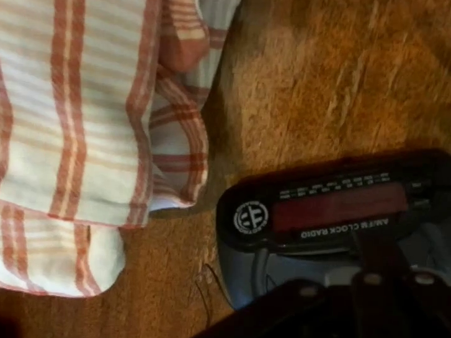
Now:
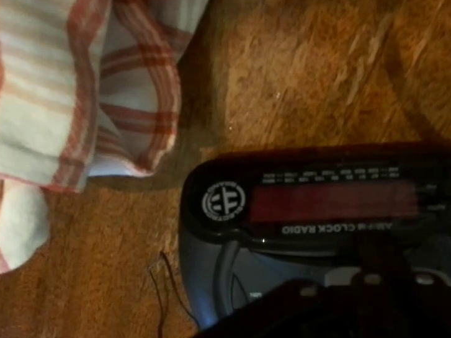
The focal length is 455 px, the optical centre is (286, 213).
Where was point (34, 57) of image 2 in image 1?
[107, 135]
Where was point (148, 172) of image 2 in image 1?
[191, 203]
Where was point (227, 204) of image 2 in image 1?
[254, 219]
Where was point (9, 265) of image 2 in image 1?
[101, 288]
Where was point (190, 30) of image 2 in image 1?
[208, 86]
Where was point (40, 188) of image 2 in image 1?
[118, 228]
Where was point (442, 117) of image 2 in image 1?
[419, 126]
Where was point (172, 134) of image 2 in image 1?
[204, 170]
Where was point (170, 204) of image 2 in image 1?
[205, 224]
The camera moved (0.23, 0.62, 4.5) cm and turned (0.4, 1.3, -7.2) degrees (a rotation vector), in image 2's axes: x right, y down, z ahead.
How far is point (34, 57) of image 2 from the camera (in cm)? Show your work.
Match in image 1: (107, 135)
Lens distortion: small
Without the rotation = (107, 135) rotated by (-0.4, -1.3, 7.2) degrees = (106, 115)
Parallax in x = 106 - 34 = 72 px
Pixels from centre = 106 - 286 = -180 px
Depth = (focal length · move right - pixels from centre · move ahead) / parallax = (455 · 0.23 - (-180) · 4.5) / 72 = (104.65 - (-810)) / 72 = 914.65 / 72 = 12.7 cm
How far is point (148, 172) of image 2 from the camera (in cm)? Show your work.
Match in image 1: (191, 203)
Lens distortion: small
Without the rotation = (191, 203) rotated by (-0.4, -1.3, 7.2) degrees = (182, 194)
Parallax in x = 182 - 148 = 34 px
Pixels from centre = 182 - 286 = -104 px
Depth = (focal length · move right - pixels from centre · move ahead) / parallax = (455 · 0.23 - (-104) · 4.5) / 34 = (104.65 - (-468)) / 34 = 572.65 / 34 = 16.8 cm
